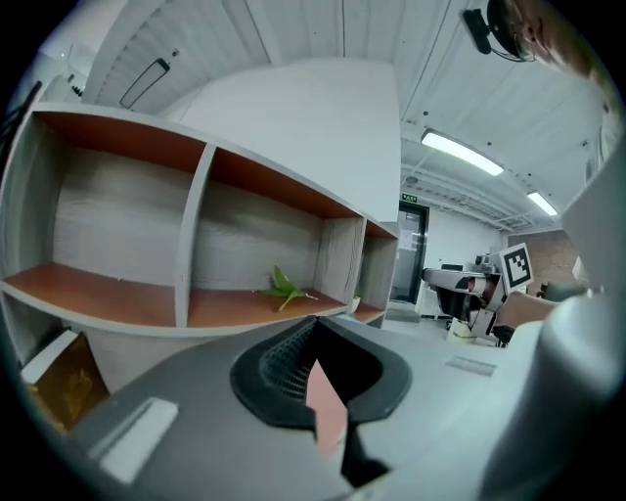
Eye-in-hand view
Question: Could you work out the distance between the spot at (213, 250) and the spot at (220, 236), in centimeters?
Answer: ~2.9 centimetres

Question: Camera distance of the spot at (429, 264), in centimeters?
Answer: ~296.1 centimetres

Question: In this image, is the spot at (220, 236) over 20 centimetres away from the camera? (Y/N)
Answer: Y

Question: Distance between the spot at (436, 279) and the spot at (429, 264) please
(in centimeters)
Answer: ~374.7 centimetres

Question: how far away is the spot at (391, 317) from the spot at (364, 283)
(in centimeters)
Answer: ~285.3 centimetres

Question: Along the viewing direction, how far away is the spot at (193, 265), in centimeters?
Answer: ~22.2 centimetres

Question: Does the gap between the lens and the spot at (213, 250) exceed 40 centimetres? (Y/N)
Answer: N

